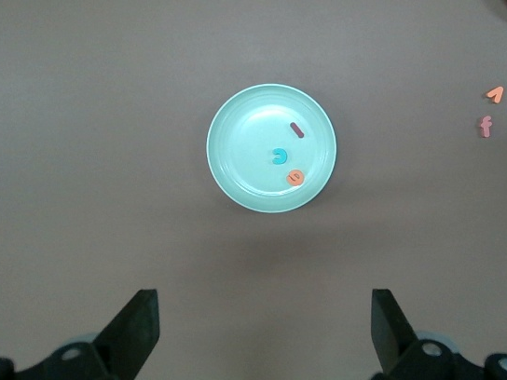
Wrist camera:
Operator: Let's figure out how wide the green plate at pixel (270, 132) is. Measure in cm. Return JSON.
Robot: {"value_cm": 19.6}
